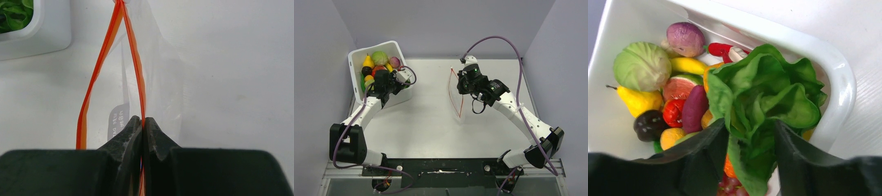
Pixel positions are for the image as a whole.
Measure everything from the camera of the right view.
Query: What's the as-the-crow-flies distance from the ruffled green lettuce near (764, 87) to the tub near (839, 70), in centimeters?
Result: About 5.6 cm, straight-line.
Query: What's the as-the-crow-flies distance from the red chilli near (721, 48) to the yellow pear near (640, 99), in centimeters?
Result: About 20.4 cm, straight-line.
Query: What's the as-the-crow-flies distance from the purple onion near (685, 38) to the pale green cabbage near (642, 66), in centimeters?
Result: About 9.1 cm, straight-line.
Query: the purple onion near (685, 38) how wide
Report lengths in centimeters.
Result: 7.0 cm or so.
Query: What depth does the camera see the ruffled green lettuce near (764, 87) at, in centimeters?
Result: It's 14.6 cm away.
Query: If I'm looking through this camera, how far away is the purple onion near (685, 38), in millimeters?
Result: It's about 333 mm away.
